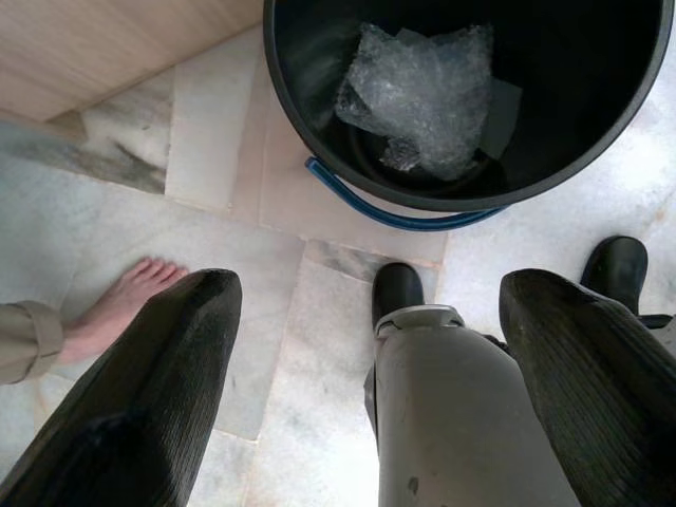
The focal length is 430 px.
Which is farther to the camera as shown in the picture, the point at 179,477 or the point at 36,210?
the point at 36,210

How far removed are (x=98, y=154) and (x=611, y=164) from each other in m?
0.72

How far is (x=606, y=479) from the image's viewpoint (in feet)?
0.21

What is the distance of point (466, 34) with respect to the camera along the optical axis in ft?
1.54

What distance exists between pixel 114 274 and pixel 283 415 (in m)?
0.34

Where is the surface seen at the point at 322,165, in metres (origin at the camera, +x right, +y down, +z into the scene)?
(-0.014, -0.069, 0.357)

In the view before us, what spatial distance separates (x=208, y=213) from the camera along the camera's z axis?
629 millimetres

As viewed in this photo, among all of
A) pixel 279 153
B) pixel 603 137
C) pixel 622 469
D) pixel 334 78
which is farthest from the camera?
pixel 279 153

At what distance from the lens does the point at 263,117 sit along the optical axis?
23.81 inches

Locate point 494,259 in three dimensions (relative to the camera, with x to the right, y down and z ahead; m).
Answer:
(0.208, 0.014, 0.567)

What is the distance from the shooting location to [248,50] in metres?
0.60

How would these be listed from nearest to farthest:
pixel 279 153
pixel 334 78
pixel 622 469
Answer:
pixel 622 469, pixel 334 78, pixel 279 153

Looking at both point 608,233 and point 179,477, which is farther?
point 608,233

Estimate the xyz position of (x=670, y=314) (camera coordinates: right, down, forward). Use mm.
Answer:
(435, 87, 553)

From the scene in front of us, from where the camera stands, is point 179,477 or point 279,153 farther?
point 279,153

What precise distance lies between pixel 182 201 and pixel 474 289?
0.44 m

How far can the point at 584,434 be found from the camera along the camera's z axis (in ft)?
0.22

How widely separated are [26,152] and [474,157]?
666 mm

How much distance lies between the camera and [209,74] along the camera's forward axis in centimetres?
61.1

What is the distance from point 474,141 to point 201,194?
38.7 cm

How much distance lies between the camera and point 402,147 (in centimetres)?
51.8

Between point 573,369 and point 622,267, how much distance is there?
0.58 metres

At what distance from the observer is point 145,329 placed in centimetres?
6.8
